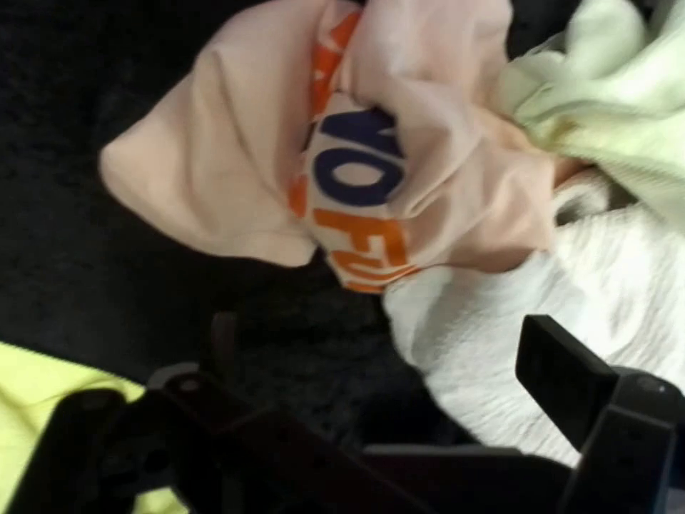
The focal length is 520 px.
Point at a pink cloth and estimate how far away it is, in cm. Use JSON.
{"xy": [414, 188], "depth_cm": 22.0}
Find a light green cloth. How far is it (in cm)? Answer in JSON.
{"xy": [617, 95], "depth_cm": 23.0}
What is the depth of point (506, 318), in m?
0.235
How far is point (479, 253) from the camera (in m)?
0.237
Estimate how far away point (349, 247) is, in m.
0.243
